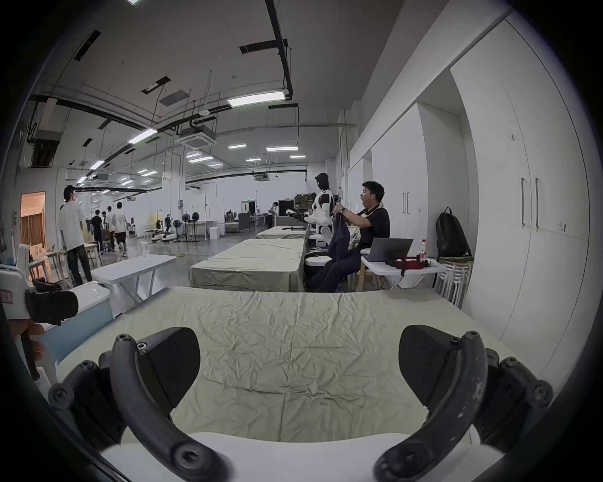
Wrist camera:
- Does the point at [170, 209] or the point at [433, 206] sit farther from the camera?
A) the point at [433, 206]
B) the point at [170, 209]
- B) the point at [170, 209]
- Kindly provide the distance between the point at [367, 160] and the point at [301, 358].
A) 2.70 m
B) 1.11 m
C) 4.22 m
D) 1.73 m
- C) 4.22 m
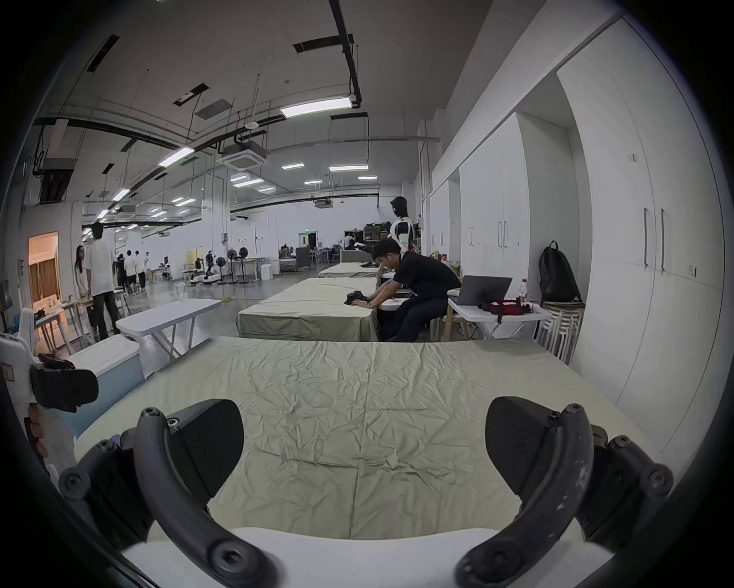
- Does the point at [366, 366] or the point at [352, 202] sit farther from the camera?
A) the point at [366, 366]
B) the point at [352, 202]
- B) the point at [352, 202]
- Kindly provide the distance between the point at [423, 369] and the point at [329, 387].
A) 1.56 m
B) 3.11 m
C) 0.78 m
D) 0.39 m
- D) 0.39 m
